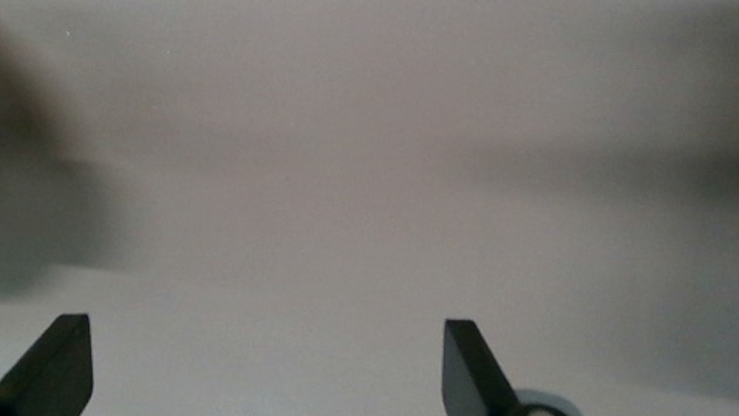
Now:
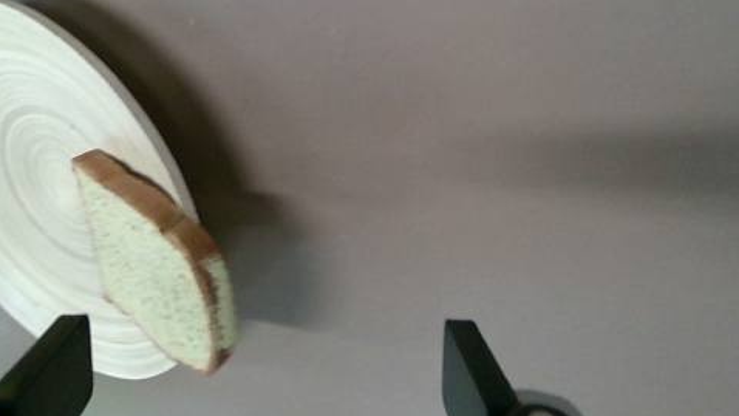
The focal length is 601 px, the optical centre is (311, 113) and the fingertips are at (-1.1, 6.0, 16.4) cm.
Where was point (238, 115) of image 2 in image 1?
[84, 102]
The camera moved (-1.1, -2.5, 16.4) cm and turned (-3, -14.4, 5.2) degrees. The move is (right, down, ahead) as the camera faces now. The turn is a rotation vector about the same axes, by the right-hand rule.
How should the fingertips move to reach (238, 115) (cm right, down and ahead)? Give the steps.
In image 1: (84, 102)
Lens distortion: small
Without the rotation = (84, 102) rotated by (3, 14.4, -5.2) degrees = (243, 85)
Disparity in y = 85 - 115 = -30 px
Pixels from centre = 85 - 113 = -28 px
Depth = (focal length · move down - pixels from centre · move ahead) / disparity = (601 · (-2.5) - (-28) · 16.4) / (-30) = (-1502.5 - (-459.2)) / (-30) = -1043.3 / (-30) = 34.8 cm
Right of the camera = (x - centre x) · depth / focal length = (238 - 311) · 34.8 / 601 = -4.2 cm
Down from the camera = (y - centre y) · depth / focal length = (115 - 113) · 34.8 / 601 = 0.1 cm
Offset = (right, down, depth) - fingertips = (-4.2, 0.1, 34.8) - (-1.1, 6.0, 16.4) = (-3.1, -5.9, 18.4) cm
Would closing now pinch that exact spot? no
